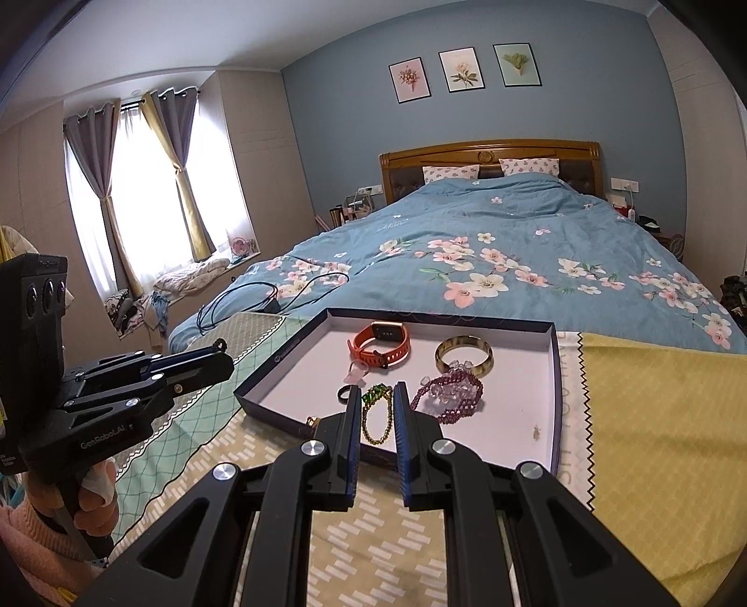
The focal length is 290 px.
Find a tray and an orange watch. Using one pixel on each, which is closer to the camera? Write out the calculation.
Tray: pixel (514, 427), depth ≈ 20.6 cm
Orange watch: pixel (385, 331), depth ≈ 34.4 cm
Comparison: 20.6 < 34.4
Answer: tray
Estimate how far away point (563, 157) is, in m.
1.44
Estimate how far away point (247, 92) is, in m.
1.84
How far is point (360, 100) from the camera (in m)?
1.99
